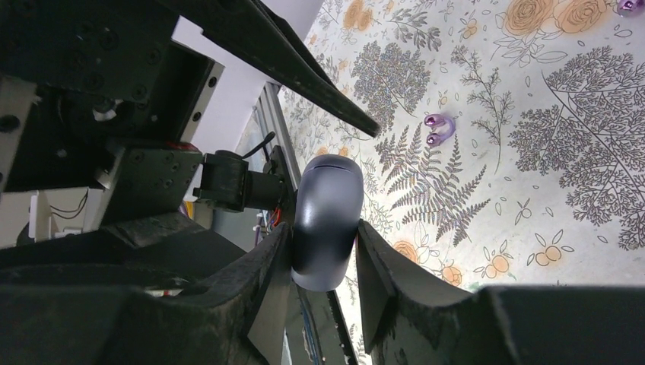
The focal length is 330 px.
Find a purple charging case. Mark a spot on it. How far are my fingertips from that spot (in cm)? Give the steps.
Where the fingertips would meet: pixel (323, 226), depth ≈ 14.9 cm
Purple charging case: pixel (327, 189), depth ≈ 12.8 cm
Ahead = object depth - fingertip depth = 12.8 - 14.9 = -2.1 cm
Right of the fingertips ≈ 0.2 cm
Down from the fingertips ≈ -1.7 cm
Total distance = sqrt(ahead^2 + right^2 + down^2) = sqrt((-2.1)^2 + 0.2^2 + (-1.7)^2) = 2.7 cm
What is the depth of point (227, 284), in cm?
7.6
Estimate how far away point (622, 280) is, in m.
0.18
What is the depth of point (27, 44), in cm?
9.1
